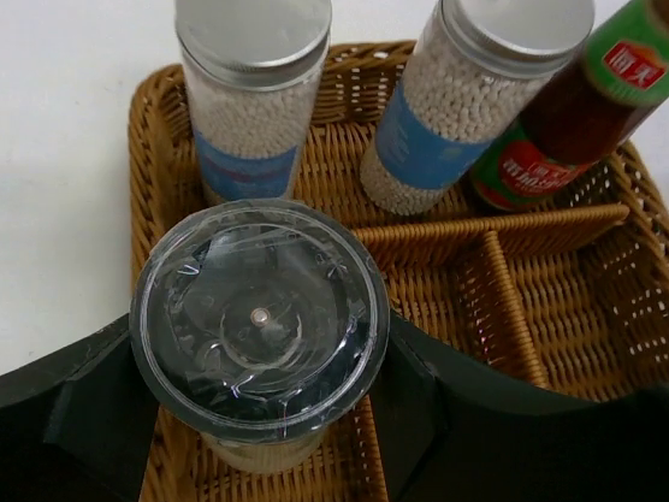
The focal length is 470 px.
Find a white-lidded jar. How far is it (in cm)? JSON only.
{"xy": [253, 18], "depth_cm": 16.7}
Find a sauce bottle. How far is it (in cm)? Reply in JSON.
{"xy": [595, 102], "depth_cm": 20.4}
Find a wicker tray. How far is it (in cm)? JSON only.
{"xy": [555, 293], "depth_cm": 29.6}
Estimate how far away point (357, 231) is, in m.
0.245
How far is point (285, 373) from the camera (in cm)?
10.7
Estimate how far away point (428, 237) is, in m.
0.253
